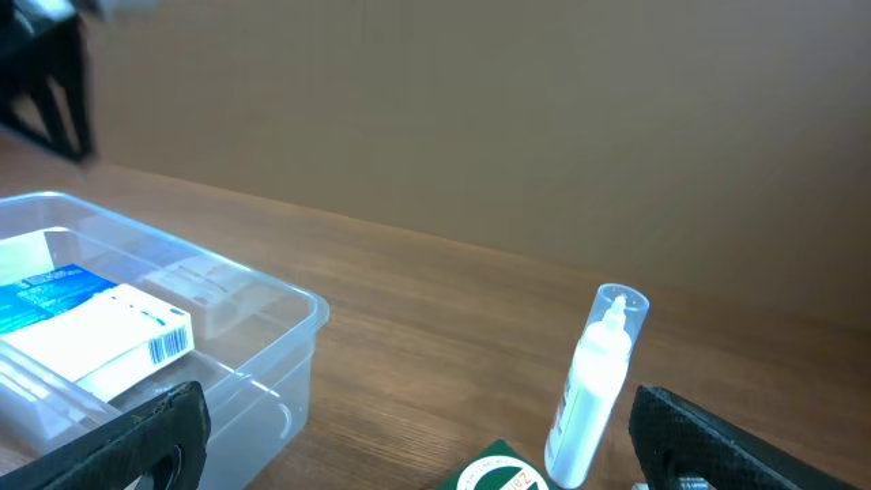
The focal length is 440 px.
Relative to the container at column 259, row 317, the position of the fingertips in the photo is lower.
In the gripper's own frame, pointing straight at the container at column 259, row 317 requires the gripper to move down.
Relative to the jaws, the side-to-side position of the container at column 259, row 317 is 14 centimeters to the left.
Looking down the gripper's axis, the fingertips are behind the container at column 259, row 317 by 22 centimeters.
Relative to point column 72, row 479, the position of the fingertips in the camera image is higher.
